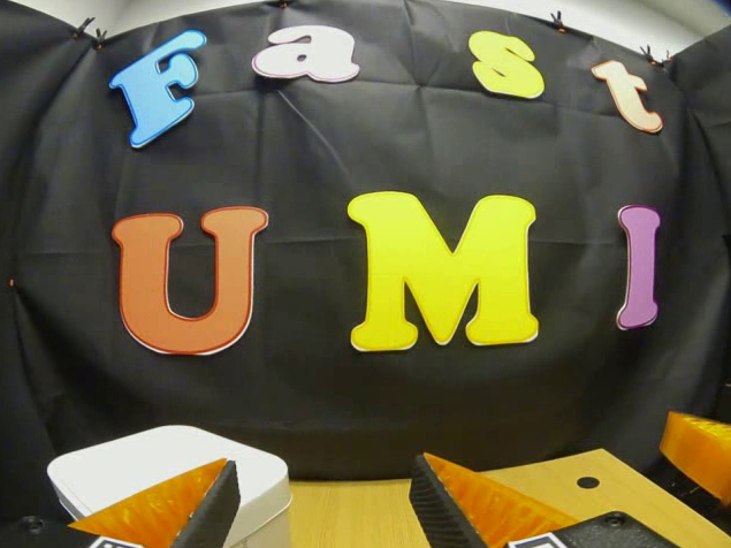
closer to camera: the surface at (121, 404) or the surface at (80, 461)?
surface at (80, 461)
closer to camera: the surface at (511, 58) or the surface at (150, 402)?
surface at (150, 402)
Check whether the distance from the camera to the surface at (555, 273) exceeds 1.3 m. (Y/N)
N
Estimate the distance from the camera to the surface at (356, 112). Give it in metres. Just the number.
0.645
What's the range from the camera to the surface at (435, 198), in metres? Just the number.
0.622
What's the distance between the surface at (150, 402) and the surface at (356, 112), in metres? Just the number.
0.730
